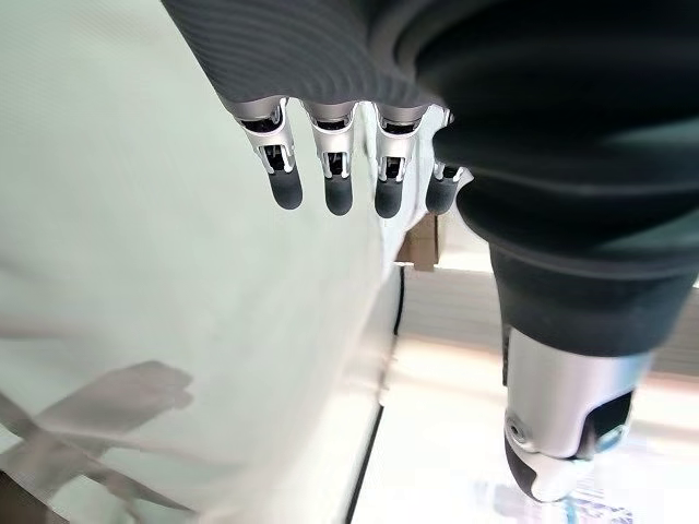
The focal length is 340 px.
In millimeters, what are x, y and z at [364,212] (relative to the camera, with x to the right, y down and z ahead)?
(1, -126, 580)

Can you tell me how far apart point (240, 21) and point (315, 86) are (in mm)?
21

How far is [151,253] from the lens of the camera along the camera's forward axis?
0.829 ft

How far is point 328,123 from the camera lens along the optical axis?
0.137 meters

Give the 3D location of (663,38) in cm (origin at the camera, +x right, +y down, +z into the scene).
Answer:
(3.2, -2.7, 3.7)

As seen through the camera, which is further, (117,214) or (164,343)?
(164,343)

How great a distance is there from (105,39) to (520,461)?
313 mm

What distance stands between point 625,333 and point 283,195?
142 millimetres

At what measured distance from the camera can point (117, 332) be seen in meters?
0.271

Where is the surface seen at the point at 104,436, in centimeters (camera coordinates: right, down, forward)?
(-25.6, 14.6, 33.5)

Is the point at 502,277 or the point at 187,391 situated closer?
the point at 502,277

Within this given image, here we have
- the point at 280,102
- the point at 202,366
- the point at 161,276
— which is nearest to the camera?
the point at 280,102

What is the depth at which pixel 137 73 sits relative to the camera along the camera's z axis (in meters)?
0.227

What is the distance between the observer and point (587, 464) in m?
0.074

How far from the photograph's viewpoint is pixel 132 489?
0.398m

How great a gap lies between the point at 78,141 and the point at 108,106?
30 millimetres

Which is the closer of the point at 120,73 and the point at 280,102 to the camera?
the point at 280,102

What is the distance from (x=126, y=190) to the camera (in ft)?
0.738

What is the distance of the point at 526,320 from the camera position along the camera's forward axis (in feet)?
0.206

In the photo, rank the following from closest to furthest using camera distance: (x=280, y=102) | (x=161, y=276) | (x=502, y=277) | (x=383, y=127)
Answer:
(x=502, y=277)
(x=280, y=102)
(x=383, y=127)
(x=161, y=276)

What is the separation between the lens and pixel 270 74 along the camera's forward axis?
0.078m

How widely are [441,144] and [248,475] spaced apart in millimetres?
505

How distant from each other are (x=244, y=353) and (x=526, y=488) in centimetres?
32.9
